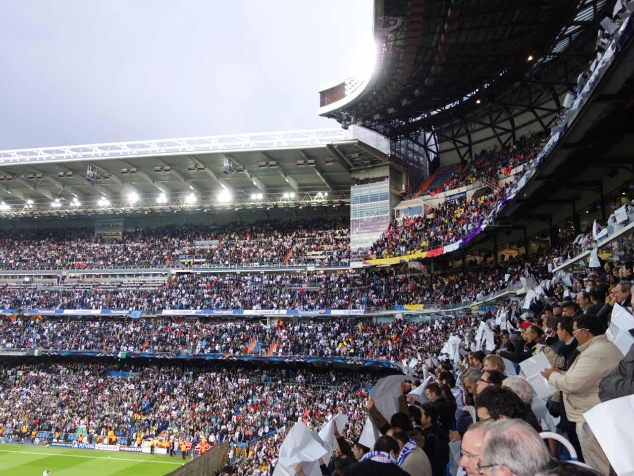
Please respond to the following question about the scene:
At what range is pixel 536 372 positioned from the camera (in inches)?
195

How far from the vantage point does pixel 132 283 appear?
43.4 meters

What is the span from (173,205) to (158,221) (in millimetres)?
6228

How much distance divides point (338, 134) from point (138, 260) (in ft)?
70.7

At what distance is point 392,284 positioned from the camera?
3492cm

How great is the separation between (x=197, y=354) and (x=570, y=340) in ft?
103

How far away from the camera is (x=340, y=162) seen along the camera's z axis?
38599mm

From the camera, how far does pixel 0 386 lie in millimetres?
35073

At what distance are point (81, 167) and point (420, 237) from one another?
2835 cm

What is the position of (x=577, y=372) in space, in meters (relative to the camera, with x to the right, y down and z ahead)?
(1.84, 0.95, 3.63)

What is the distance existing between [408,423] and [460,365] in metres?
7.66

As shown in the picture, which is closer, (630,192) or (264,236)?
(630,192)

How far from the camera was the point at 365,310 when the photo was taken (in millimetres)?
33861

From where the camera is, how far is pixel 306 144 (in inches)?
1439

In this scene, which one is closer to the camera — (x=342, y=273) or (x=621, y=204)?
(x=621, y=204)

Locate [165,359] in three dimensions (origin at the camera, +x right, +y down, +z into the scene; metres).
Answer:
(-11.08, 8.86, 36.69)

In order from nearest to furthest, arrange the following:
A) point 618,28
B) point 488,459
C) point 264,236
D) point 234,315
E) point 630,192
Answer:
point 488,459 < point 618,28 < point 630,192 < point 234,315 < point 264,236

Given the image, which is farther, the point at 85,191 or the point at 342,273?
the point at 85,191

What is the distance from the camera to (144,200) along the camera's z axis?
1806 inches

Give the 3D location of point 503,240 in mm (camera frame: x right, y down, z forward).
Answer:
(10364, 149, 28461)

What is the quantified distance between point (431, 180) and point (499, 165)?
25.6ft

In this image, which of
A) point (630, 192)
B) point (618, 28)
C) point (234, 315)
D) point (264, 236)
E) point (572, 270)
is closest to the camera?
point (618, 28)

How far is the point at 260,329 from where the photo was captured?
3496 cm
